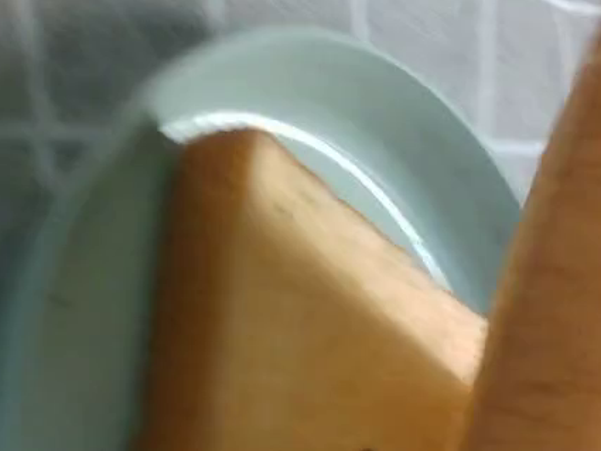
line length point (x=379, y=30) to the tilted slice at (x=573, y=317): 5.8 inches.
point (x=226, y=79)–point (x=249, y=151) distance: 1.3 inches.
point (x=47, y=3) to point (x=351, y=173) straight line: 3.4 inches.
